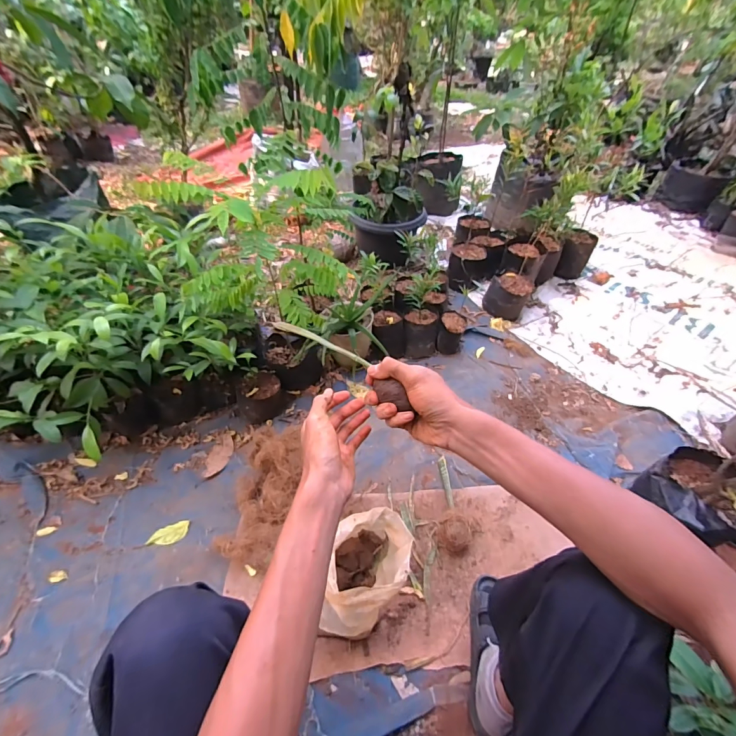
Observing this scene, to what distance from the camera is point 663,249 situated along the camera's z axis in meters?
2.07

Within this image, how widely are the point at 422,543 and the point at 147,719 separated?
0.72m

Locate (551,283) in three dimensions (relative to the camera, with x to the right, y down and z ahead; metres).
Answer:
(0.858, -0.393, 1.739)

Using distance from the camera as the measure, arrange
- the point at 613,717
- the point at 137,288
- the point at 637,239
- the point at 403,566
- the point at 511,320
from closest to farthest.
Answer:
the point at 613,717, the point at 403,566, the point at 137,288, the point at 511,320, the point at 637,239

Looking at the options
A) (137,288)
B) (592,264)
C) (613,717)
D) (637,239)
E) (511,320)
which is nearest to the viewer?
(613,717)

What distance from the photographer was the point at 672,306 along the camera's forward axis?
1.65 m

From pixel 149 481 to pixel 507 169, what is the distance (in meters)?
1.69

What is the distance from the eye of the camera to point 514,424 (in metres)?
1.18

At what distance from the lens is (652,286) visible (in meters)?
1.78

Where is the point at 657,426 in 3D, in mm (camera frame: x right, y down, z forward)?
(898, 180, 1157)

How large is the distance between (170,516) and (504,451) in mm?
907

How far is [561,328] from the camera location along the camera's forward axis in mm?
1533

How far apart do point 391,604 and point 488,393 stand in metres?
0.72

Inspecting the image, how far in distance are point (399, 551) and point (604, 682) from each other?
18.06 inches

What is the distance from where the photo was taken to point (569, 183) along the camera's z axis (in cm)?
122.6

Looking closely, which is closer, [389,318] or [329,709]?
[329,709]

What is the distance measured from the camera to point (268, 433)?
1.01 m

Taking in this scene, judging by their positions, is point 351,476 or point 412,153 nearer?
point 351,476

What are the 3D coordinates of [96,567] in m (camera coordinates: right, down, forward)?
(-0.615, 0.452, 0.842)

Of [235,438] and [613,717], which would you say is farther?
[235,438]

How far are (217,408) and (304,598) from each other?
94.2 centimetres

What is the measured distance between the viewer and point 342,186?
8.082 feet

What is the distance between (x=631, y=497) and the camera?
1.043 ft
